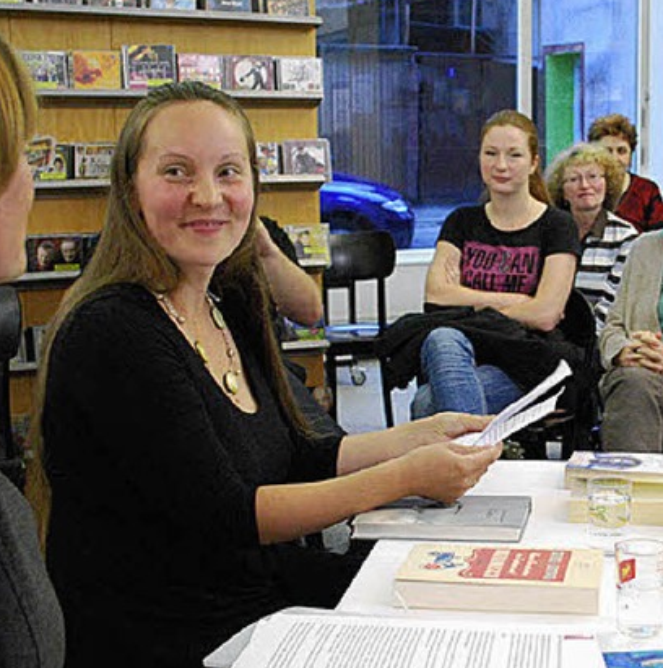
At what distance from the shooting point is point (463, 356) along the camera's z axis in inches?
147

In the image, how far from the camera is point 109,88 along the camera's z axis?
16.4 ft

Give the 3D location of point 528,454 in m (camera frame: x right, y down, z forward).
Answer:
(0.64, 0.39, 3.91)

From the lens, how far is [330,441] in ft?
6.83

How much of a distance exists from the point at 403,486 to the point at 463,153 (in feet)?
22.1

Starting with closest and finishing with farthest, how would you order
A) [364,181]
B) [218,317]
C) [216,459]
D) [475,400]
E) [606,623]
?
[606,623], [216,459], [218,317], [475,400], [364,181]

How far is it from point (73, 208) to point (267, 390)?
3.25 meters

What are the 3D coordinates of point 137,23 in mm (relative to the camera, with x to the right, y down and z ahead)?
(-838, -1339, 5159)

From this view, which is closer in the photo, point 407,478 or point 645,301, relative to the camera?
point 407,478

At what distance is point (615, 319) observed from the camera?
12.9 feet

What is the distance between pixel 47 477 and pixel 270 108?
395 centimetres

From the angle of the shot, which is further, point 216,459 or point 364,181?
point 364,181

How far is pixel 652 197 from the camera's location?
5.55 meters

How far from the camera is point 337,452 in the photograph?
2059 mm

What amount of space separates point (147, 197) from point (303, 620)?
85 centimetres

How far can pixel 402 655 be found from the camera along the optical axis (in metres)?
1.17

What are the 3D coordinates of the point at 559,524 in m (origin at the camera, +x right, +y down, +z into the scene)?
(0.33, 0.28, 1.76)

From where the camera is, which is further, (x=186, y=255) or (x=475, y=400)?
(x=475, y=400)

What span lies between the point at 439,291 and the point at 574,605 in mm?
2783

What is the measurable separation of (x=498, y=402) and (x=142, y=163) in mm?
2074

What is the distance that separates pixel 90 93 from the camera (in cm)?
495

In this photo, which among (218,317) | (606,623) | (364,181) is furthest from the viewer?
(364,181)

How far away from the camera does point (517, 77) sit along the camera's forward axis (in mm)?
8234
